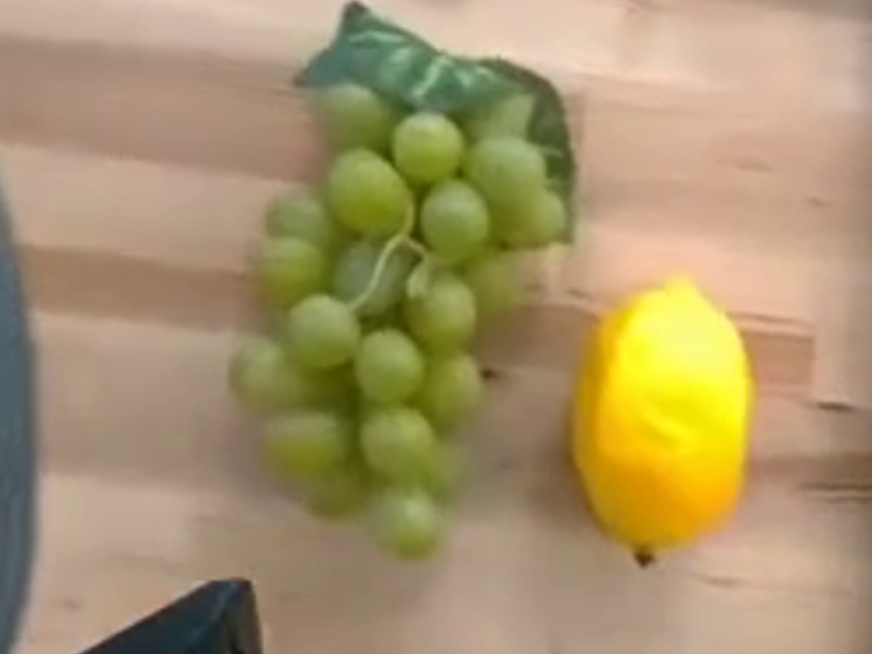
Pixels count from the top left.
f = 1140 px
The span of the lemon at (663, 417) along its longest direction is 69 mm.
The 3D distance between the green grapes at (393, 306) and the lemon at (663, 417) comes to 71 mm.
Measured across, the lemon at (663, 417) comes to 45 mm.
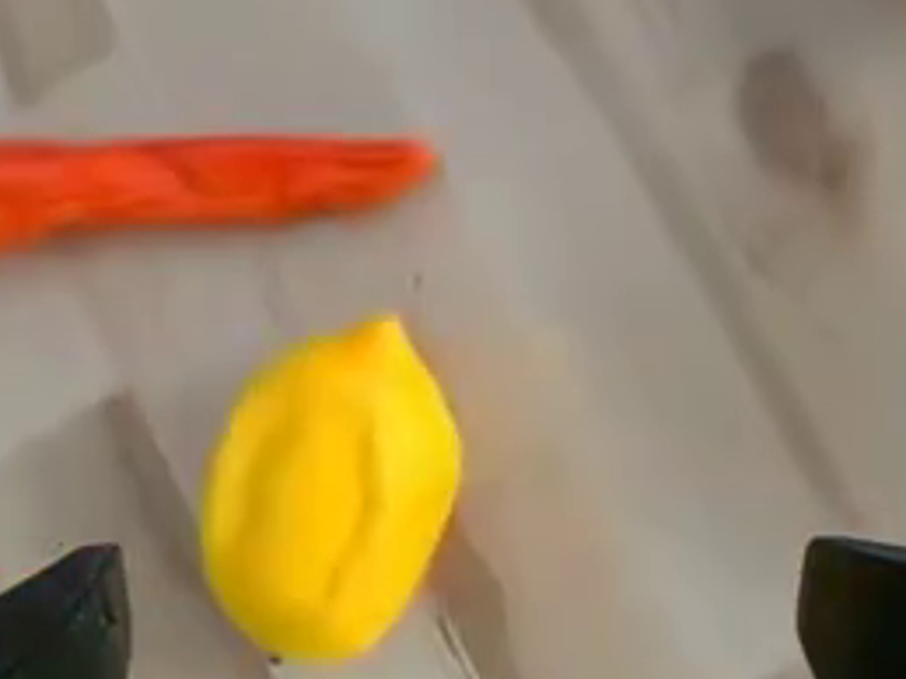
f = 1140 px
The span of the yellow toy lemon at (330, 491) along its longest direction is 70 mm.
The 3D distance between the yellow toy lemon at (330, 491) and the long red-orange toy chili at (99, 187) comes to 88 mm.
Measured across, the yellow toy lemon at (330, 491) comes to 49 mm.
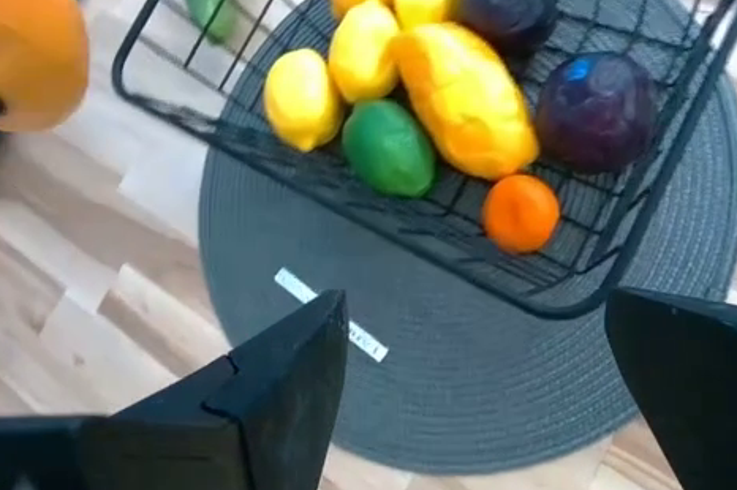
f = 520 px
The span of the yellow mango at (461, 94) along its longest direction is 106 mm.
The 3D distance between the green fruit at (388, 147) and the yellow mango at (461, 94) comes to 53 mm.
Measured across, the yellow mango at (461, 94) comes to 57 mm.
